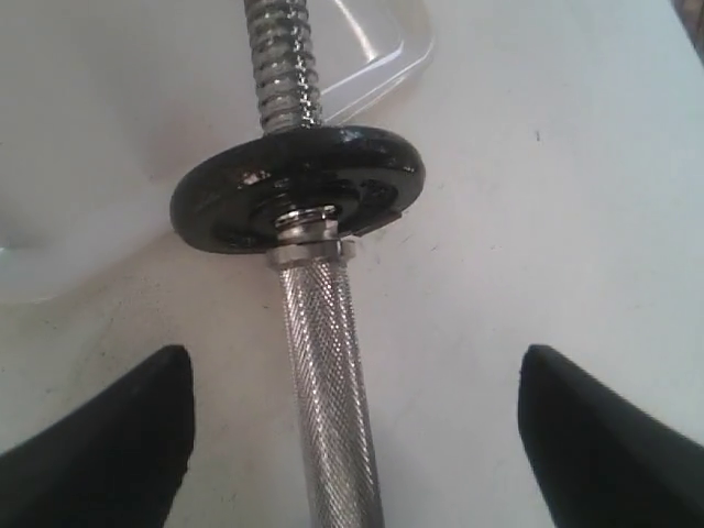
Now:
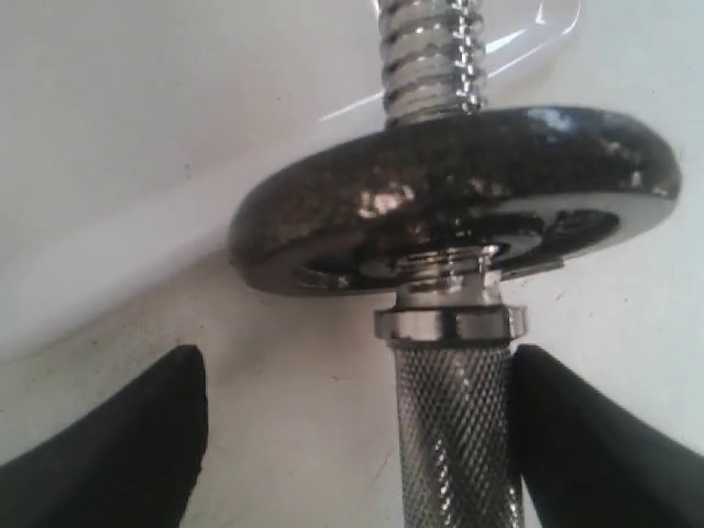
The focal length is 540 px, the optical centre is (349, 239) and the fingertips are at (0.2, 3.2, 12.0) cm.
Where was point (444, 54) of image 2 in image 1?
[292, 95]
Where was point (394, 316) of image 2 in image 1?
[272, 250]
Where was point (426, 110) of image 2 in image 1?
[285, 128]
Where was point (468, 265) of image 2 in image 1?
[315, 217]
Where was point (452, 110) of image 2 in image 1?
[300, 128]
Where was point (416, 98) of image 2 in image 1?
[278, 121]
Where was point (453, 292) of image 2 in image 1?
[309, 234]
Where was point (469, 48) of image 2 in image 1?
[307, 91]
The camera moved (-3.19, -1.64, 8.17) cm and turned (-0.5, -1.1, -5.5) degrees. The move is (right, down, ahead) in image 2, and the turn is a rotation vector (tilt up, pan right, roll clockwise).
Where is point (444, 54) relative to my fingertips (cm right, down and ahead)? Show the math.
Match in image 1: (292, 95)
Lens distortion: small
With the camera's turn undone = (292, 95) rotated by (0.5, 1.1, 5.5) degrees = (317, 86)
Disparity in x = 317 - 444 = -127 px
Pixels from centre = 317 - 349 = -32 px
Depth = (focal length · move right - pixels from centre · move ahead) / disparity = (540 · (-3.19) - (-32) · 8.17) / (-127) = (-1722.6 - (-261.44)) / (-127) = -1461.16 / (-127) = 11.5 cm
Right of the camera = (x - centre x) · depth / focal length = (444 - 349) · 11.5 / 540 = 2.0 cm
Down from the camera = (y - centre y) · depth / focal length = (54 - 239) · 11.5 / 540 = -3.9 cm
From the fingertips = (right, down, depth) - fingertips = (2.0, -3.9, 11.5) - (0.2, 3.2, 12.0) = (1.8, -7.1, -0.5) cm
Would closing now pinch that exact spot? no
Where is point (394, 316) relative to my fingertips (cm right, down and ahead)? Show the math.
Match in image 1: (272, 250)
Lens distortion: small
With the camera's turn undone = (272, 250) rotated by (0.5, 1.1, 5.5) degrees = (282, 238)
Disparity in x = 282 - 394 = -112 px
Pixels from centre = 282 - 349 = -67 px
Depth = (focal length · move right - pixels from centre · move ahead) / disparity = (540 · (-3.19) - (-67) · 8.17) / (-112) = (-1722.6 - (-547.39)) / (-112) = -1175.21 / (-112) = 10.5 cm
Right of the camera = (x - centre x) · depth / focal length = (394 - 349) · 10.5 / 540 = 0.9 cm
Down from the camera = (y - centre y) · depth / focal length = (316 - 239) · 10.5 / 540 = 1.5 cm
From the fingertips = (right, down, depth) - fingertips = (0.9, 1.5, 10.5) - (0.2, 3.2, 12.0) = (0.7, -1.7, -1.5) cm
Would closing now pinch that exact spot? no
